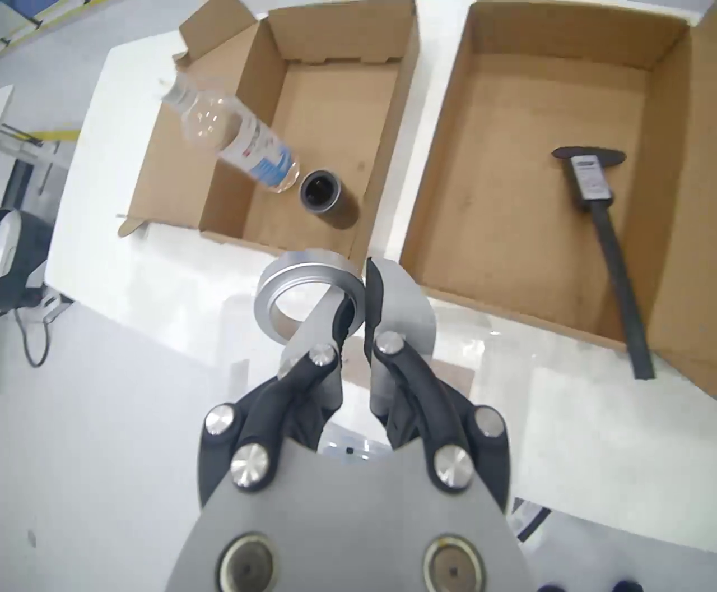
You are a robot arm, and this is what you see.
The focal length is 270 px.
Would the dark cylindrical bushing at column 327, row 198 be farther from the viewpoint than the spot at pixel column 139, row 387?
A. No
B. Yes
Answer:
A
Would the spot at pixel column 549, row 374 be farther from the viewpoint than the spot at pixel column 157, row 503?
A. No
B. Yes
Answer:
A
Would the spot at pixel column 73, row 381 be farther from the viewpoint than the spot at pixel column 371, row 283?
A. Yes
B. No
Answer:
A
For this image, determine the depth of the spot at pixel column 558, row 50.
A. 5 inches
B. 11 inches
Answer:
B
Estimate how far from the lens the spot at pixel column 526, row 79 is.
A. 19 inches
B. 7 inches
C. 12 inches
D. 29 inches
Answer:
C
